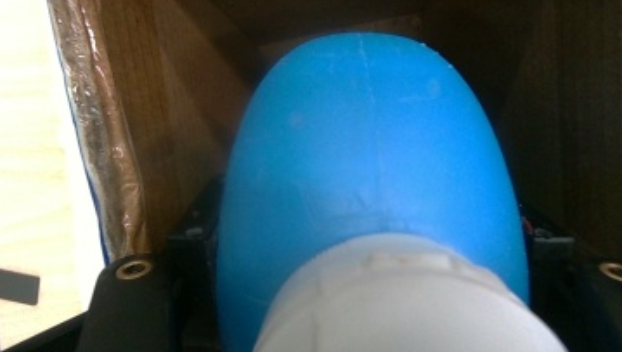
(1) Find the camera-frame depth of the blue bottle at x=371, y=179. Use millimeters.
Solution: About 68 mm.
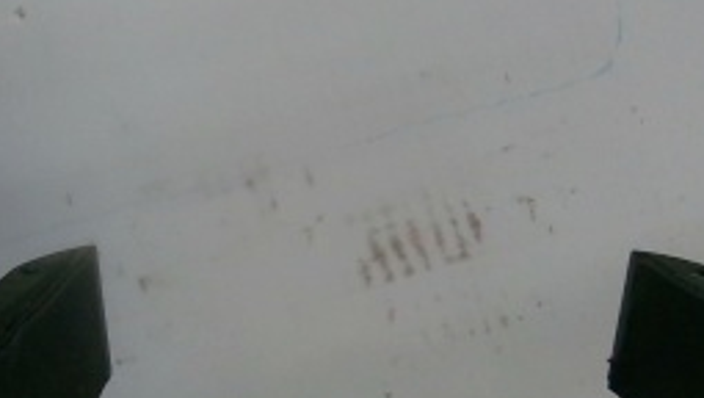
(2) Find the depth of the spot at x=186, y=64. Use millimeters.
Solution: About 318 mm.
